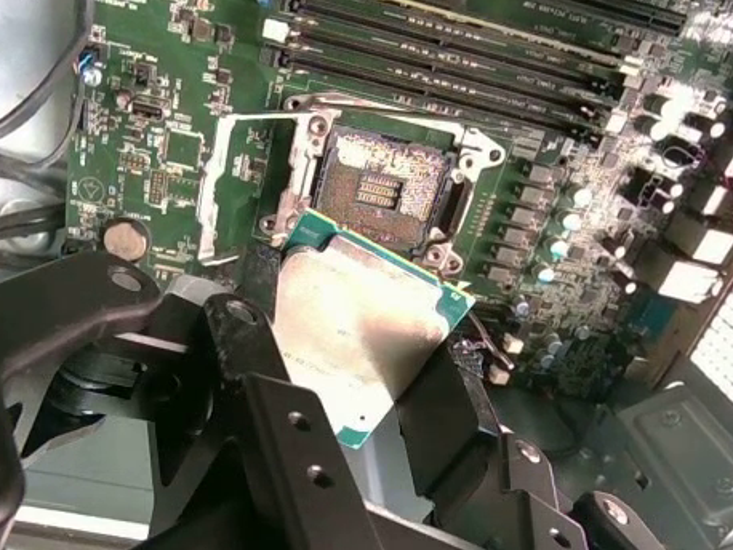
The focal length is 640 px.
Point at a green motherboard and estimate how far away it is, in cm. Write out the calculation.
Position in the image: (504, 128)
Opposite edges: (71, 187), (682, 187)
Apparent span = 682 − 71 = 611 px
Real span ≈ 28.3 cm
Distance = focal length × real span / apparent span = 640 × 28.3 / 611 = 29.6 cm
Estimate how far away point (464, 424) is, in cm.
12.8
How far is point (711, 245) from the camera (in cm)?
28.5
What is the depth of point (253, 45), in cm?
26.5
